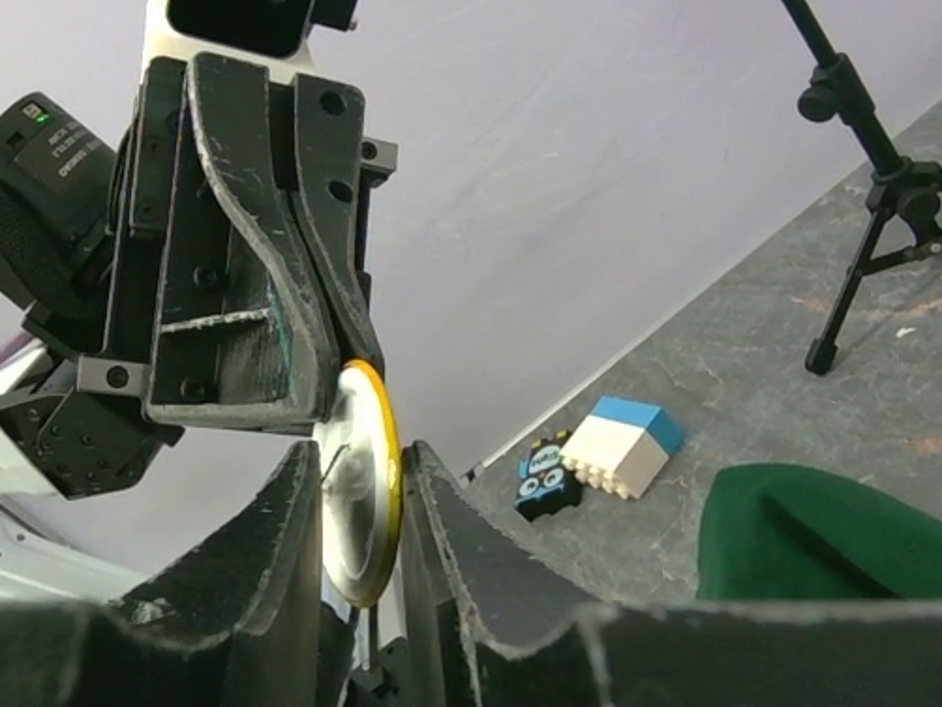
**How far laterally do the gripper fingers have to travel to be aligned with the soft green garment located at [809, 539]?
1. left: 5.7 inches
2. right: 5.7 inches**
2

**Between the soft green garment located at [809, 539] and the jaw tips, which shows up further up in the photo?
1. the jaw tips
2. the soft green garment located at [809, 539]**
1

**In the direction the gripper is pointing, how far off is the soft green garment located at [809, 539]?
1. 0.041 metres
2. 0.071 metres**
1

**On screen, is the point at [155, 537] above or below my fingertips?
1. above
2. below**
2

